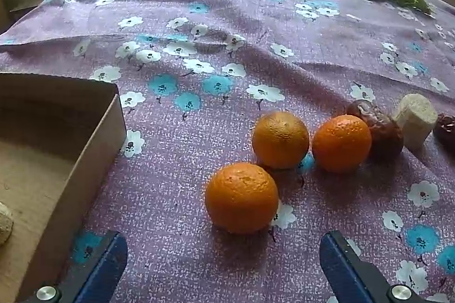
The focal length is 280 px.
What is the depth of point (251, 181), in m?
0.127
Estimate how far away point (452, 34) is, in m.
0.333
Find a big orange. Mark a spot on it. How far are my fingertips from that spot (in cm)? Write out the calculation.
Where the fingertips would meet: pixel (223, 230), depth ~ 13.1 cm
Big orange: pixel (241, 198), depth ~ 12.4 cm
Ahead = object depth - fingertip depth = 12.4 - 13.1 = -0.7 cm
Right of the fingertips ~ 0.8 cm
Down from the fingertips ~ -1.7 cm
Total distance = sqrt(ahead**2 + right**2 + down**2) = sqrt((-0.7)**2 + 0.8**2 + (-1.7)**2) = 2.0 cm
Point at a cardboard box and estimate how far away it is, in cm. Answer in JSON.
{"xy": [9, 141], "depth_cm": 16.4}
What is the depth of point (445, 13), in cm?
39.6
